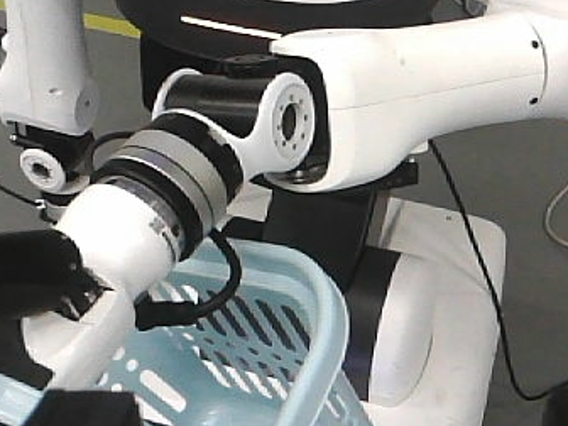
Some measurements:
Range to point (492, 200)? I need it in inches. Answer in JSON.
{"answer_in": 65.8}
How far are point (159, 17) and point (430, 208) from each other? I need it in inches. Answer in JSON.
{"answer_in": 25.9}
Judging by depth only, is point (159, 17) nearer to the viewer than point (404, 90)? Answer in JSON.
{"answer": false}
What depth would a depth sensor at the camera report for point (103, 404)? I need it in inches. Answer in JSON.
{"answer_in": 4.4}
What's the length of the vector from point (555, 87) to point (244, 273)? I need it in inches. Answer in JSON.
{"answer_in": 9.5}
